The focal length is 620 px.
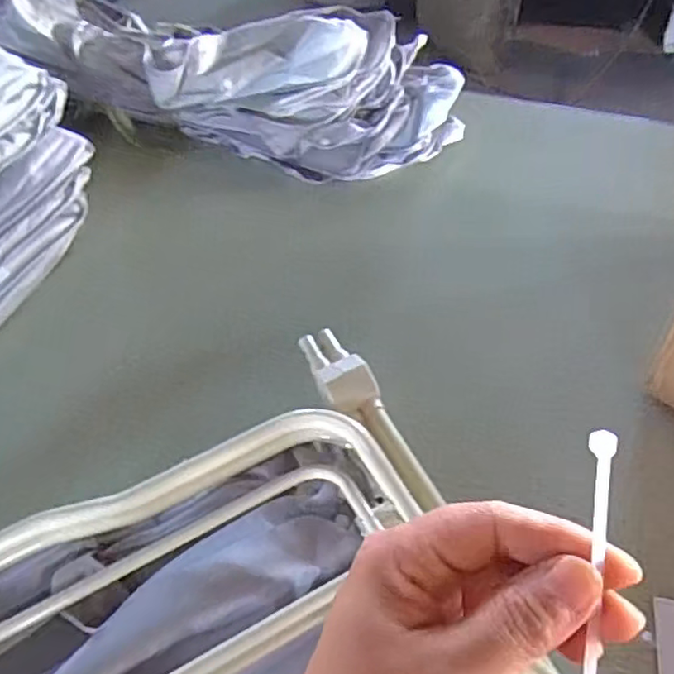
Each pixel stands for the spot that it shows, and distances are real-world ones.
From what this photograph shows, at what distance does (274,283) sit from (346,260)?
0.115m

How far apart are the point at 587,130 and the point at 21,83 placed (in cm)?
78.8

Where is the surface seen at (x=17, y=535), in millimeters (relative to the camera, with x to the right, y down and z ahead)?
(-290, 180, 563)

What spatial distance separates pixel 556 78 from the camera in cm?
257.5

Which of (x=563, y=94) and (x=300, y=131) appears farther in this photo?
(x=563, y=94)

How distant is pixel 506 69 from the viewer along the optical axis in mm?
2626

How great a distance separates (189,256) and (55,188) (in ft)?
0.657

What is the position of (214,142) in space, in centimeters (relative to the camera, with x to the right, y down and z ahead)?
(-20.6, -32.7, 104.0)

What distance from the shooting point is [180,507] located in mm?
598

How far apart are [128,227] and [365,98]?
41.6cm

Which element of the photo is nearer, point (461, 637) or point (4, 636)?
point (461, 637)

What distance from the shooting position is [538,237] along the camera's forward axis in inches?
36.79

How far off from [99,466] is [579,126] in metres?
0.811

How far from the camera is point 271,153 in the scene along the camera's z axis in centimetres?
95.5

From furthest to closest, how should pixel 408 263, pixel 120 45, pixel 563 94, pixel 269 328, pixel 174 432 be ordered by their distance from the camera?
1. pixel 563 94
2. pixel 120 45
3. pixel 408 263
4. pixel 269 328
5. pixel 174 432

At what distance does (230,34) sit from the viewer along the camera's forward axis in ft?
3.284

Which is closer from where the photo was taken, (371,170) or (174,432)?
(174,432)

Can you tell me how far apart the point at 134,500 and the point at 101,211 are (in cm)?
56.4

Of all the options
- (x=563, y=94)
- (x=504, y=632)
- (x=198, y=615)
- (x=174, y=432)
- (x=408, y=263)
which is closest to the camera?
(x=504, y=632)

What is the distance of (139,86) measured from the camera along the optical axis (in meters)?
1.027

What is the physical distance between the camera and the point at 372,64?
97.2 cm

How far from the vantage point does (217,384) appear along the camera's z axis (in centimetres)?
77.6

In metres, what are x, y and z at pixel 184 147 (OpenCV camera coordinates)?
(-0.266, -0.330, 1.075)
